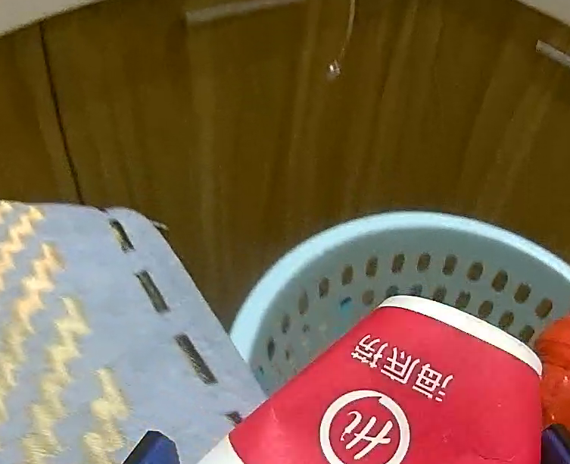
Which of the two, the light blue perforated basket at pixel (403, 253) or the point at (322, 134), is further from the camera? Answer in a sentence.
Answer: Measured from the camera, the farther of the light blue perforated basket at pixel (403, 253) and the point at (322, 134) is the point at (322, 134).
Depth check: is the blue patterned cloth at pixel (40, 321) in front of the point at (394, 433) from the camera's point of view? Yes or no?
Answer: No
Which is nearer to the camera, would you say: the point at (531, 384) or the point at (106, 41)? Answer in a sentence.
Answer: Of the point at (531, 384) and the point at (106, 41), nearest the camera position is the point at (531, 384).
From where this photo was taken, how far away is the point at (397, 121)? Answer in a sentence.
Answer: In this image, the depth of the point at (397, 121) is roughly 68.3cm.
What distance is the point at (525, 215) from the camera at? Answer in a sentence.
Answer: Looking through the camera, the point at (525, 215) is about 56.2cm away.
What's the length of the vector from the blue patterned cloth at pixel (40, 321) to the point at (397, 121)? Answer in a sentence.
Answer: In the real scene, the blue patterned cloth at pixel (40, 321) and the point at (397, 121) are separated by 61.2cm, point to point.
